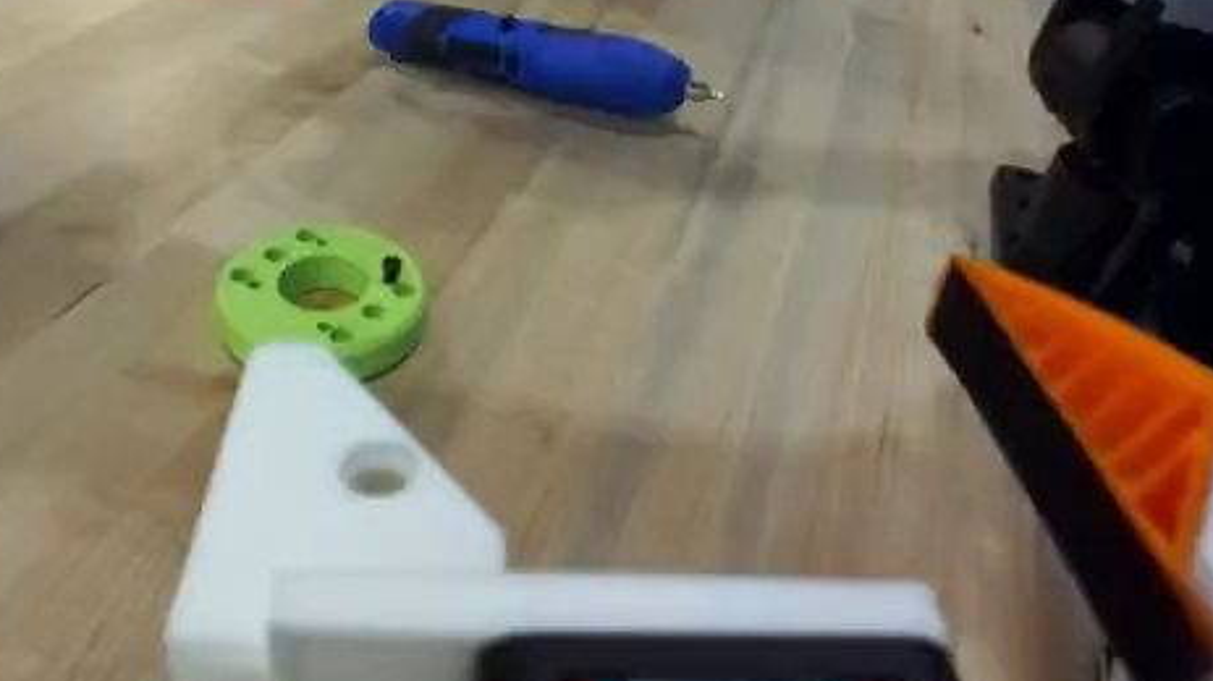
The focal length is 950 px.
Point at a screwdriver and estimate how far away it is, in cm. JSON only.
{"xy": [530, 51], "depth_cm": 58.0}
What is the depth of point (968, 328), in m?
0.204
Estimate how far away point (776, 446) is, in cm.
38.3
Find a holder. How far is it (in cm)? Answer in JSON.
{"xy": [260, 305], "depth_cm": 39.2}
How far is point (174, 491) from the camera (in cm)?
34.0
